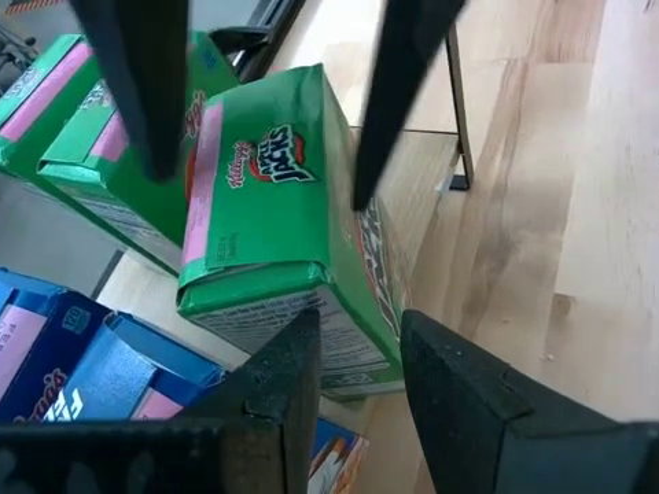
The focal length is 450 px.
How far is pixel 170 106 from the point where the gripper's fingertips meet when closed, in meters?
0.08

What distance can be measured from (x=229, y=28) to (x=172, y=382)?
1.300 ft

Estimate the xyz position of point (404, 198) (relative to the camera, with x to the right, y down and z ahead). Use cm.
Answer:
(4.1, -2.7, 24.4)

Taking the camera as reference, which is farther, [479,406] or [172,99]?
[172,99]

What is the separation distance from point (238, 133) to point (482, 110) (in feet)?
0.79

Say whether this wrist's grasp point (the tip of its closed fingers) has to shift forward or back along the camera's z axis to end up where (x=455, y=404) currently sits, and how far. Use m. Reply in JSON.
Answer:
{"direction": "back", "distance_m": 0.037}

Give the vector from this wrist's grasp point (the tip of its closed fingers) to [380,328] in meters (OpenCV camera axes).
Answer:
(0.007, 0.004, 0.023)

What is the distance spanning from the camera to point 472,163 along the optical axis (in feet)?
0.96

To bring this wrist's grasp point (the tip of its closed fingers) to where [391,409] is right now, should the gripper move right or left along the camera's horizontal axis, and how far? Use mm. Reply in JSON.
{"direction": "right", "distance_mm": 25}

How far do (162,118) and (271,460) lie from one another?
0.304ft

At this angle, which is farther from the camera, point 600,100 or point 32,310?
point 600,100

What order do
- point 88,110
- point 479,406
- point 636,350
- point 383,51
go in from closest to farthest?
point 479,406
point 383,51
point 88,110
point 636,350

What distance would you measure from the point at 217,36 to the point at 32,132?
0.917 ft

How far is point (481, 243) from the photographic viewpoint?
26.4cm

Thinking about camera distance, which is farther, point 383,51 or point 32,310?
point 32,310

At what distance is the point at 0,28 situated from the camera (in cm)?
278.7

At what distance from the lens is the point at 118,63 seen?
101mm

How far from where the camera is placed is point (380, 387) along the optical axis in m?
0.18

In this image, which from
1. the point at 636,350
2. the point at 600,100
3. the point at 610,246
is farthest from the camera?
the point at 600,100

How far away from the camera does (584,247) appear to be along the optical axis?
243mm

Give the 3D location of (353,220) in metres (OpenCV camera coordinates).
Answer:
(0.007, -0.008, 0.126)

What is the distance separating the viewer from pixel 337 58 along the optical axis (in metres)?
0.39

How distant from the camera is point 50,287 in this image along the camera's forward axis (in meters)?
0.12

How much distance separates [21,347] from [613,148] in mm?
302

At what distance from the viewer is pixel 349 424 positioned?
200 mm

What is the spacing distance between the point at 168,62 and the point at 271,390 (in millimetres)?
90

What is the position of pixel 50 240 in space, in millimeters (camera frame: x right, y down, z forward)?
(-1145, -25, 1788)
